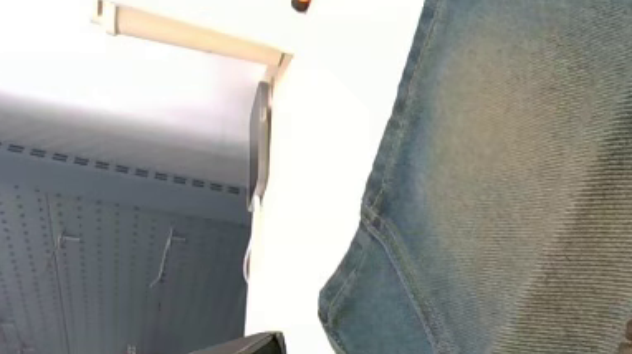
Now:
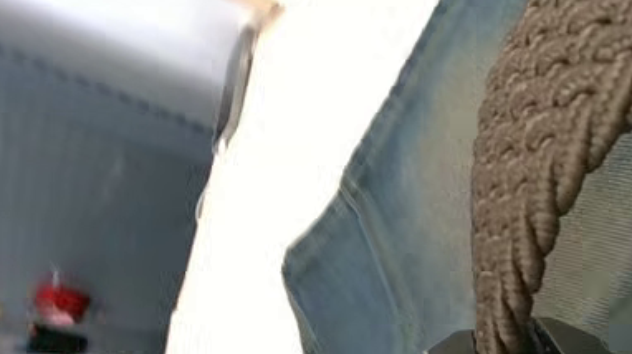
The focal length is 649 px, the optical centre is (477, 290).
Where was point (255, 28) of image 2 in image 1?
[269, 82]
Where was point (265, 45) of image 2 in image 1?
[279, 95]
